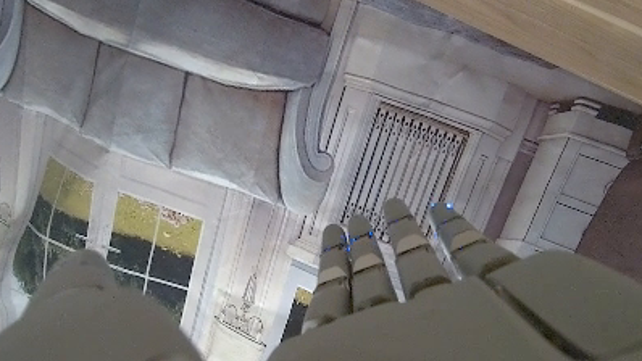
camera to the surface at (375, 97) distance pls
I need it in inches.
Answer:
It's roughly 21.2 in from the lens.
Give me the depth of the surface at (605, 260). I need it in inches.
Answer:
I'd say 20.1 in.
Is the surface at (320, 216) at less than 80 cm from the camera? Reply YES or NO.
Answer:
YES
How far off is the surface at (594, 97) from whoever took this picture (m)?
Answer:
Somewhere near 0.490 m.
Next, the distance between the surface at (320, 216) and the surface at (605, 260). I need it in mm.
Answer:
Close to 417 mm.
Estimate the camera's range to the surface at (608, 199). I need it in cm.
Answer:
That's 50.1 cm.
